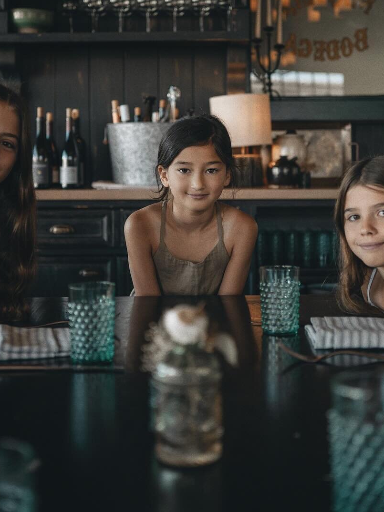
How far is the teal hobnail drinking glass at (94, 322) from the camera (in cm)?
113.1
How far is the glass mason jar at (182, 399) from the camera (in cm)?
72.7
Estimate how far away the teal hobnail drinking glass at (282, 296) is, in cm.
132.1
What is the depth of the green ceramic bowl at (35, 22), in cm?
358.4
